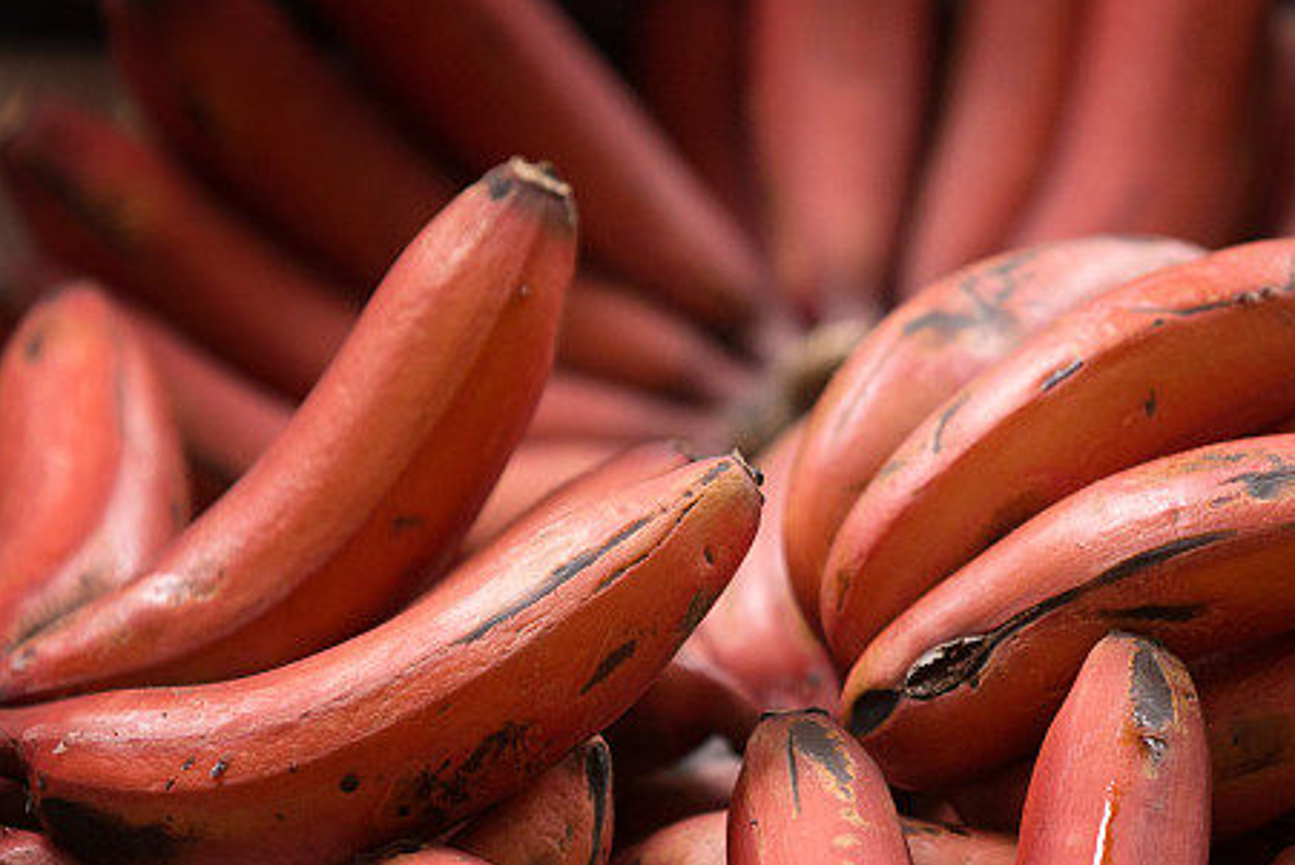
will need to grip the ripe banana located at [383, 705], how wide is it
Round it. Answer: Close to 4 cm.
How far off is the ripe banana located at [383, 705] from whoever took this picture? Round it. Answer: I'd say 55 cm.
